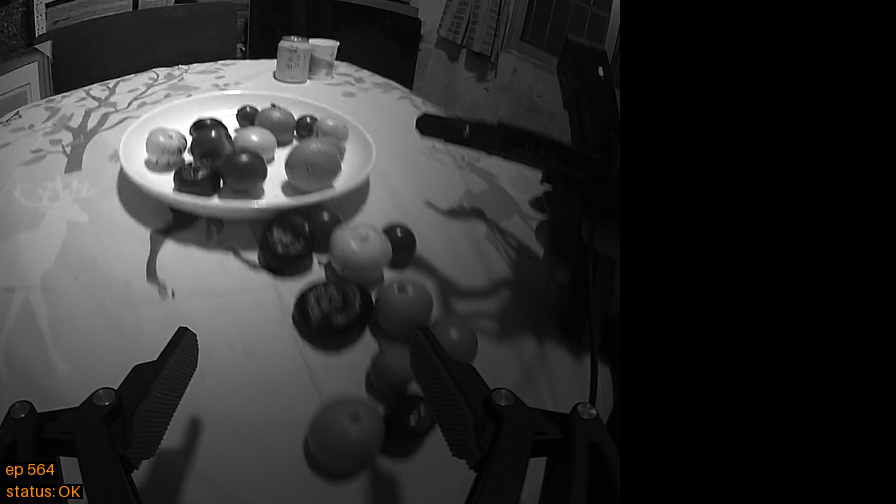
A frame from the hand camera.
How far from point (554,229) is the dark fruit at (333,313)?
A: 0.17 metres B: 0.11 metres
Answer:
A
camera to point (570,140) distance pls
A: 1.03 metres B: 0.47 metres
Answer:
A
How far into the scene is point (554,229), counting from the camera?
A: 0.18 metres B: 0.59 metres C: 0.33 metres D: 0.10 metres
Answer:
A
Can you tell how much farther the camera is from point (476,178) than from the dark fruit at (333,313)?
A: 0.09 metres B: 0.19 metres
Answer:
B
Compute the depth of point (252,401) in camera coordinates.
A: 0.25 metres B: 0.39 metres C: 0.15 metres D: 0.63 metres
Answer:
C
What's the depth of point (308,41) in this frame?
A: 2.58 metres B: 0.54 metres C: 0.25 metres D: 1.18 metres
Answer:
B
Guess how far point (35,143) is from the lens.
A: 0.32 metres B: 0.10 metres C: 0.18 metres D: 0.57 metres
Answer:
A
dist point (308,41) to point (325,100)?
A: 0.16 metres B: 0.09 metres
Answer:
A
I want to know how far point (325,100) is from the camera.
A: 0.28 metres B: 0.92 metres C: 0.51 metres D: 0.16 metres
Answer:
C
